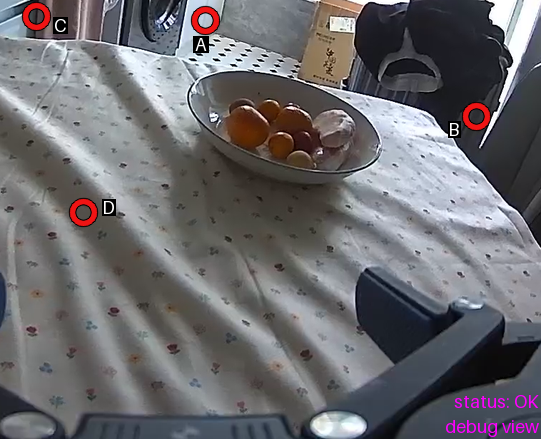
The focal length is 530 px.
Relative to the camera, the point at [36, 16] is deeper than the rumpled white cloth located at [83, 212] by 0.82 m.
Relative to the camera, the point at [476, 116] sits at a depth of 1.43 m.
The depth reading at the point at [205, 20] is 2.62 m.
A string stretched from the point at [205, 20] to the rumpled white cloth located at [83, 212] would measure 2.47 m.
